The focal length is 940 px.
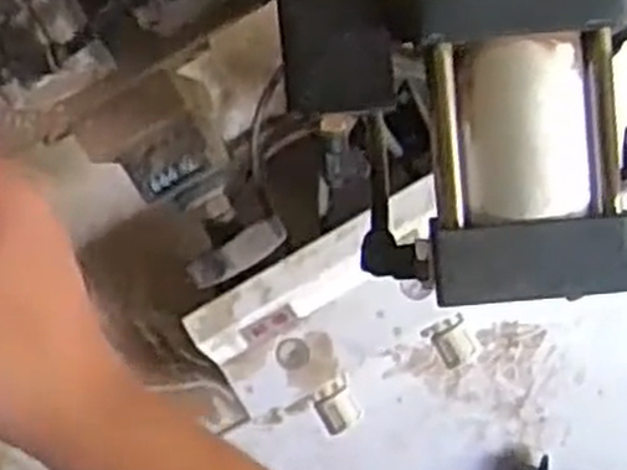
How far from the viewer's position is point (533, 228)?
32.4 cm

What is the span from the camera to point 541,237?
1.061 feet

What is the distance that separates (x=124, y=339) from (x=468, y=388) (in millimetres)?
272

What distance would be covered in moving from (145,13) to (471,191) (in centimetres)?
18.1

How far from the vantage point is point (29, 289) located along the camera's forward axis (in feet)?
1.10

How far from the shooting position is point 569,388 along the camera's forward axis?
706 millimetres

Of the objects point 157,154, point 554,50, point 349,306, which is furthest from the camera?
point 349,306

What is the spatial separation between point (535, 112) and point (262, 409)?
1.251 ft

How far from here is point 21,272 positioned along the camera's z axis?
1.106 ft

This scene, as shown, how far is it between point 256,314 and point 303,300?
0.03 metres

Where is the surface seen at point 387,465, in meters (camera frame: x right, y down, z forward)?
(0.059, 0.184, 0.735)

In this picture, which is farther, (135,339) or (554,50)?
(135,339)

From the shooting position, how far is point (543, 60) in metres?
0.33

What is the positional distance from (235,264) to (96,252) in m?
0.23

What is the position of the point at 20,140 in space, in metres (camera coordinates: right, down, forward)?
(-0.147, -0.047, 0.486)

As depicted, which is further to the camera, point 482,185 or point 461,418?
point 461,418

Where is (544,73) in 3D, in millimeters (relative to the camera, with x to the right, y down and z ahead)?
(81, -56, 327)

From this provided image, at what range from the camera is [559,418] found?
0.71 m

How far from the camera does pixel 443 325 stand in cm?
65.2

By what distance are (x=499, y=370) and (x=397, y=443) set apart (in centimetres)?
10.0

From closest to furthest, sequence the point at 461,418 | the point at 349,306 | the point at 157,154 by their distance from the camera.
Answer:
the point at 157,154, the point at 349,306, the point at 461,418

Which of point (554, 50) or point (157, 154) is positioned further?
point (157, 154)

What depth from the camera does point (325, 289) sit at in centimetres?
63.6
